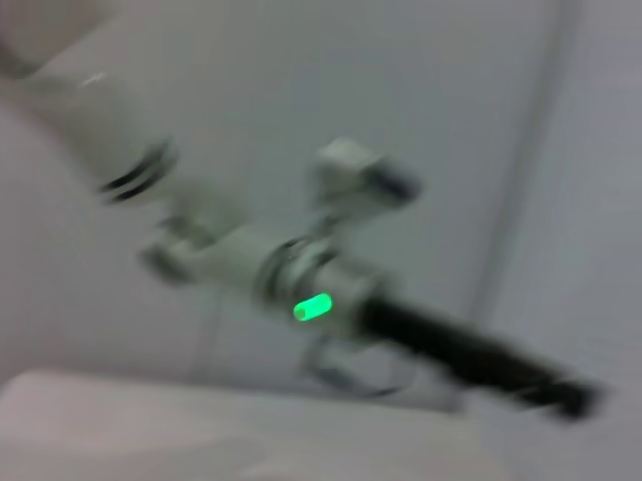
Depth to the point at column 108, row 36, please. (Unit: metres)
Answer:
~0.672 m
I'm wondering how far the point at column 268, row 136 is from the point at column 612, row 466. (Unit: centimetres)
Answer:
~50.4 cm
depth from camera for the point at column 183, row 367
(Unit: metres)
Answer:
~0.773 m
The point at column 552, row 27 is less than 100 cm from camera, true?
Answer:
yes
